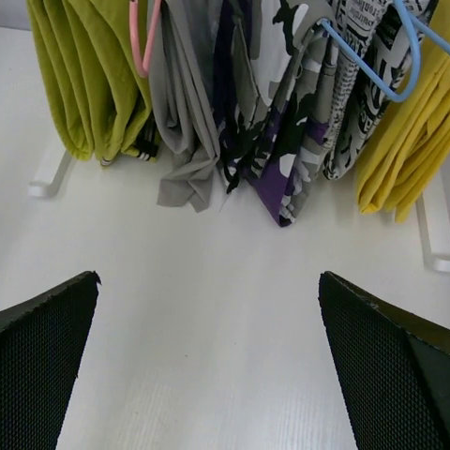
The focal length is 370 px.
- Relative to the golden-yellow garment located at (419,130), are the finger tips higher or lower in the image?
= Lower.
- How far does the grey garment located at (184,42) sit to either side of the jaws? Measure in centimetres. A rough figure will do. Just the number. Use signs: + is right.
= -2
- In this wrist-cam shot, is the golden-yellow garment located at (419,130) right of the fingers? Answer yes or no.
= Yes.
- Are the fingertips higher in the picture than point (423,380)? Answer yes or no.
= Yes.
